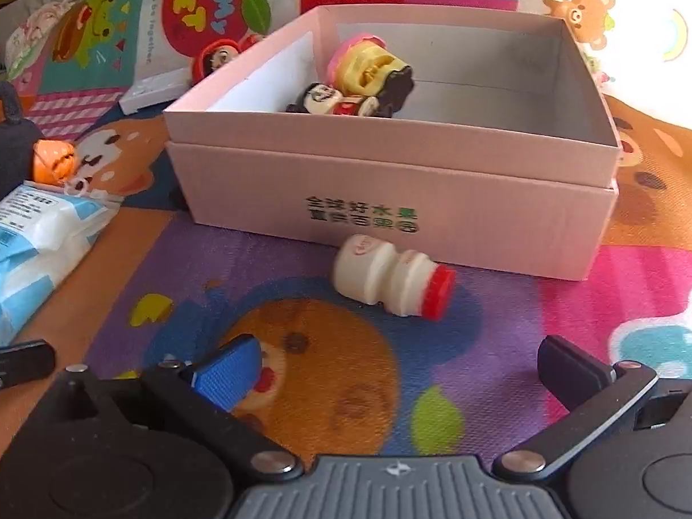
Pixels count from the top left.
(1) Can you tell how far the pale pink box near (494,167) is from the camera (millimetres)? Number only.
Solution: 148
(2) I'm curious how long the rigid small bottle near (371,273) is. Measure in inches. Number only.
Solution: 1.8
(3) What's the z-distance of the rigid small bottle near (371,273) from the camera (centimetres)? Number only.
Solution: 15.8
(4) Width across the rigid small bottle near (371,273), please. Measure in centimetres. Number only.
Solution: 2.2
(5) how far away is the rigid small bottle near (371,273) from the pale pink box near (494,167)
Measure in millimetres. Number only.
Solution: 60
